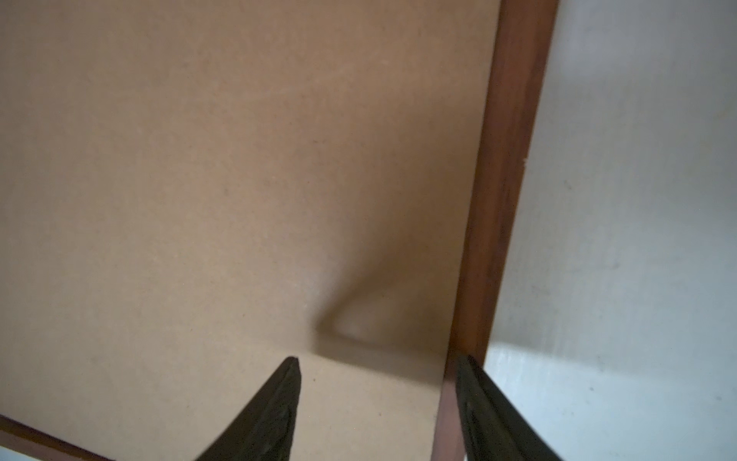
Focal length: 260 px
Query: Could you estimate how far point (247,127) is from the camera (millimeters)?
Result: About 93 mm
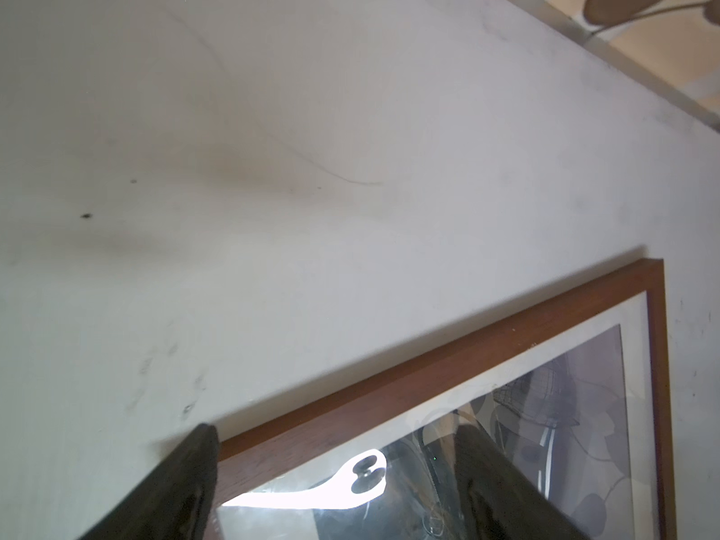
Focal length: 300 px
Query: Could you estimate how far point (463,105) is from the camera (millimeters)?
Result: About 216 mm
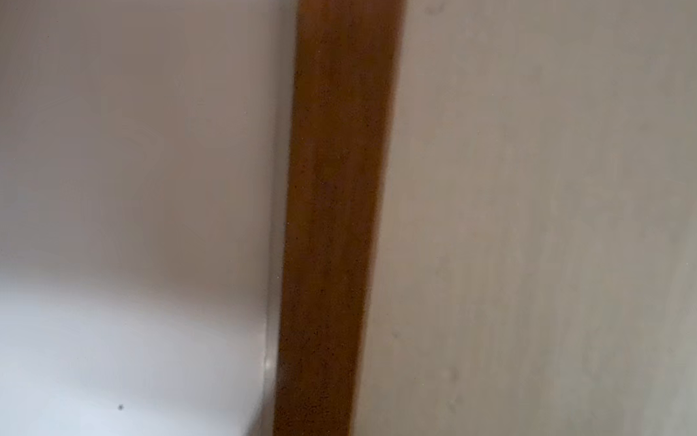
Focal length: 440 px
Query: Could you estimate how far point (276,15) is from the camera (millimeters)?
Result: About 73 mm
